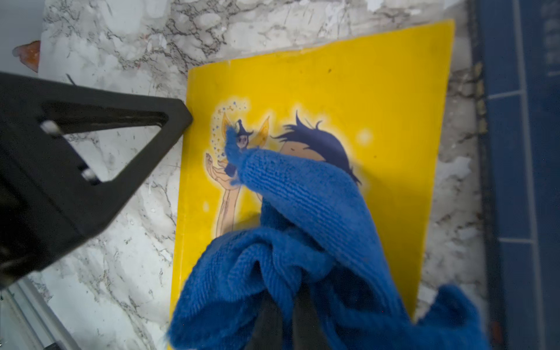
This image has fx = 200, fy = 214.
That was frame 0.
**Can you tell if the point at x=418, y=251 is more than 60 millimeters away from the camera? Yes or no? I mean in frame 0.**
yes

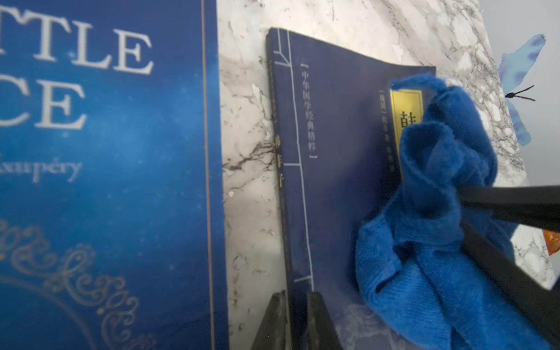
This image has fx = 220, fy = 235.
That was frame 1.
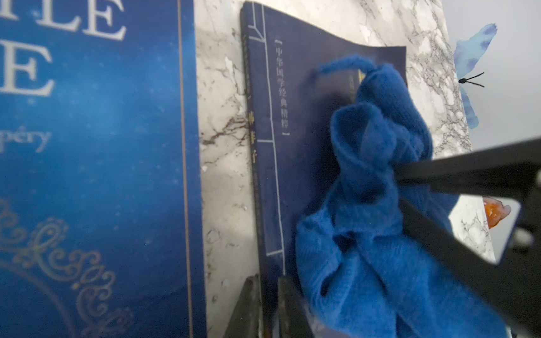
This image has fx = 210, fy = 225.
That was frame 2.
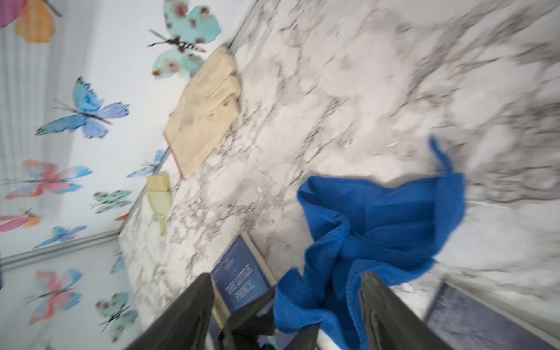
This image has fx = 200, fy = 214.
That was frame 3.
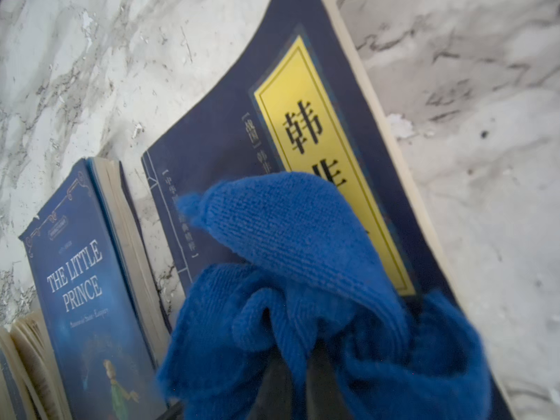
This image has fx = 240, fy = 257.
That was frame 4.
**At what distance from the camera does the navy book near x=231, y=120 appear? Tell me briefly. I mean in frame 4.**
Maybe 111 millimeters.

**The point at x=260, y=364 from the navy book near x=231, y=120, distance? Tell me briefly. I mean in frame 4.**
It comes to 94 millimeters.

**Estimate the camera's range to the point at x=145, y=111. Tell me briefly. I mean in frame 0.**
Around 103 millimeters.

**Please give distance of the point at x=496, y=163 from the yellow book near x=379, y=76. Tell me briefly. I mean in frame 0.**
I get 52 millimeters.

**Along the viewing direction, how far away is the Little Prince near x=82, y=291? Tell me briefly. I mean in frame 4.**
Close to 180 millimeters.

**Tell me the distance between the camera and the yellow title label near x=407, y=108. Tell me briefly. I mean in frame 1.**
About 128 millimeters.

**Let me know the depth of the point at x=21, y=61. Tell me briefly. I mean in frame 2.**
Close to 58 millimeters.

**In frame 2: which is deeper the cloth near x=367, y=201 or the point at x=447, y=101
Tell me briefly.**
That's the point at x=447, y=101.

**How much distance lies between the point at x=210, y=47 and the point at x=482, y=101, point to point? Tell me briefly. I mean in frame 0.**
About 145 millimeters.

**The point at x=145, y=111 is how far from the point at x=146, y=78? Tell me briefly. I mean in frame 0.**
About 77 millimeters.

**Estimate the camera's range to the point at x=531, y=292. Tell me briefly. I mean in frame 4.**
Roughly 74 millimeters from the viewpoint.

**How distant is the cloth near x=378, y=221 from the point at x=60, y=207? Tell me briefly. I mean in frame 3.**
Around 757 millimeters.

